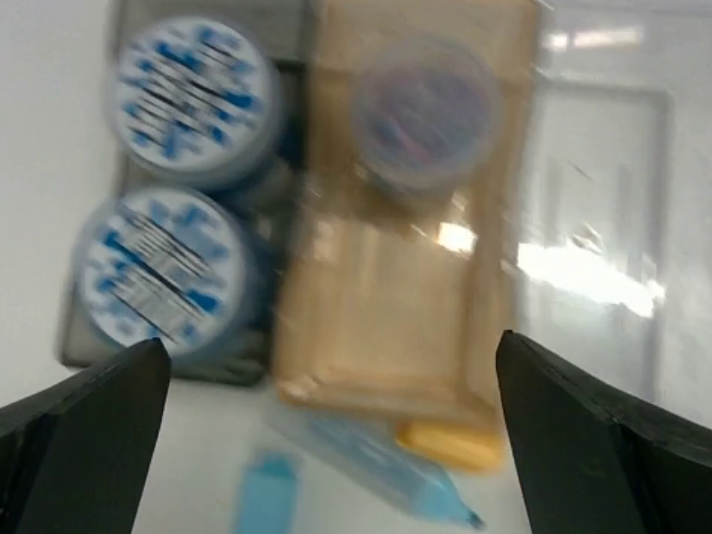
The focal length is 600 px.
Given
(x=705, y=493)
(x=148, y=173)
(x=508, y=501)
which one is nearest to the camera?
(x=705, y=493)

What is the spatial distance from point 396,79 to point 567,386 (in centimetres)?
15.4

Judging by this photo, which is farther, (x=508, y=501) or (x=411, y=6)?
(x=508, y=501)

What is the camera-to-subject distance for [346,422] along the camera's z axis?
25.7cm

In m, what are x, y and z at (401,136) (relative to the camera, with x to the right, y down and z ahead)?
(0.017, -0.049, 0.227)

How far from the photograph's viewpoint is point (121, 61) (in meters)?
0.218

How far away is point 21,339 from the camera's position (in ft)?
0.920

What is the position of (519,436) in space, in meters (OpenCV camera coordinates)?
(0.036, 0.037, 0.131)

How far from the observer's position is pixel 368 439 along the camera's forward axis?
254 mm

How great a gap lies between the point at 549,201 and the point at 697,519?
0.226m

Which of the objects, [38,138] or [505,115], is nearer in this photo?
[505,115]

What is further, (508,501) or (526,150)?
(526,150)

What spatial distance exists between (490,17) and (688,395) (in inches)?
7.13

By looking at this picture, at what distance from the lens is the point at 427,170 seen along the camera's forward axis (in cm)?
22.6

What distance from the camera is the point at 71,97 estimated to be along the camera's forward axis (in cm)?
29.6

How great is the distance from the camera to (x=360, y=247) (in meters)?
0.275

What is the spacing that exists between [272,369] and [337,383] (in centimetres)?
5.8

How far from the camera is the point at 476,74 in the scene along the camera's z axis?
22.3cm

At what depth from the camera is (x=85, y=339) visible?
21.3 cm

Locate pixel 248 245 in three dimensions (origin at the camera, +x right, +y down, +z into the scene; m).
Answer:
(-0.038, -0.007, 0.211)

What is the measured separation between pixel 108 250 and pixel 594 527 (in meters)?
0.178

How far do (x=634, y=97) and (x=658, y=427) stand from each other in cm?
23.5

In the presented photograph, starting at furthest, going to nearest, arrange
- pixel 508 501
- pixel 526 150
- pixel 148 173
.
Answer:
pixel 526 150, pixel 508 501, pixel 148 173
